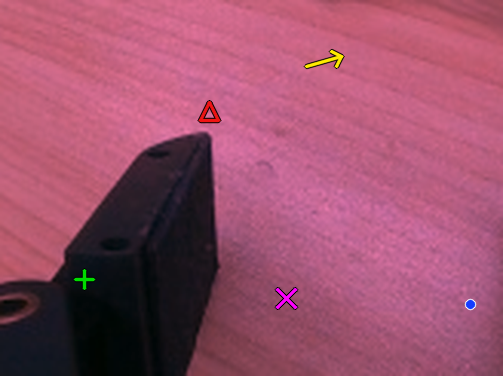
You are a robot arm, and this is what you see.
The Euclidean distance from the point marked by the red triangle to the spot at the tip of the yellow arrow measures 2.8 centimeters.
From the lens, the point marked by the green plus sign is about 6.8 centimeters away.
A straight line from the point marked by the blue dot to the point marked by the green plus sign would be 6.3 centimeters long.
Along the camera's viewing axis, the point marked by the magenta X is 10.7 centimeters out.
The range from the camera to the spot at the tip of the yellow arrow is 12.8 centimeters.
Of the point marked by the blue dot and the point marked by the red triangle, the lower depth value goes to the point marked by the blue dot.
